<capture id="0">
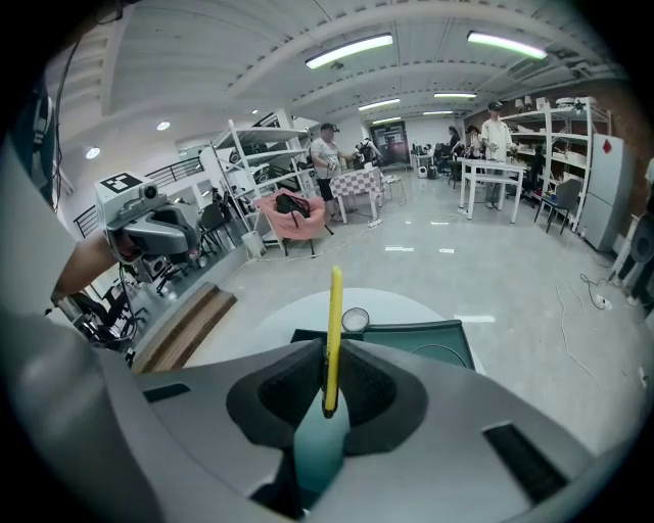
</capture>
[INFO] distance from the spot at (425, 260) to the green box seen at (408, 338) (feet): 4.9
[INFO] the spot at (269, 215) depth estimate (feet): 6.5
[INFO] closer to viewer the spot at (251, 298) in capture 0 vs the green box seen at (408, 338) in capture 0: green box seen at (408, 338) in capture 0
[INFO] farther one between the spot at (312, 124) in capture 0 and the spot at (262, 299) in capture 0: spot at (312, 124) in capture 0
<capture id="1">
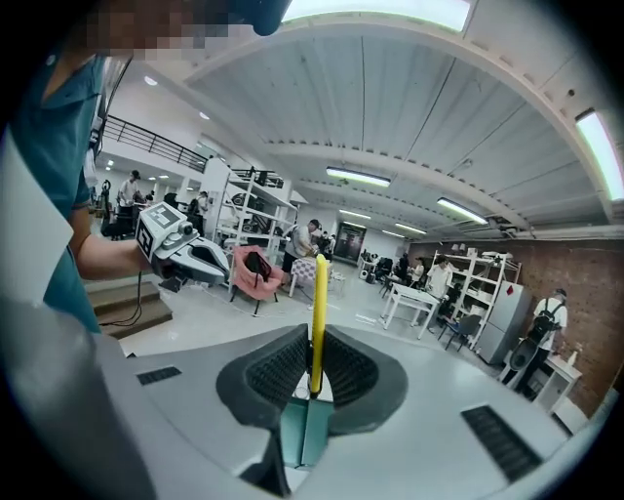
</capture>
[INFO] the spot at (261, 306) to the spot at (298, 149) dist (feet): 10.2
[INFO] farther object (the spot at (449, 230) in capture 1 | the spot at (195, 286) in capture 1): spot at (449, 230) in capture 1
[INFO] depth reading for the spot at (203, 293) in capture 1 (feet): 7.0
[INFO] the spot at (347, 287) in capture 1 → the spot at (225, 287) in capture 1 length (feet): 11.8
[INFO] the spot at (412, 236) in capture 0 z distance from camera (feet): 6.1
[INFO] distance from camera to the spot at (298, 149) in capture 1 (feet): 8.6
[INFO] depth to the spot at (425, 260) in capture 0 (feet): 4.7
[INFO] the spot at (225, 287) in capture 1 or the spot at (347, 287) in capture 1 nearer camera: spot at (225, 287) in capture 1
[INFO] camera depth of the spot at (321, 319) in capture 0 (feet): 1.2
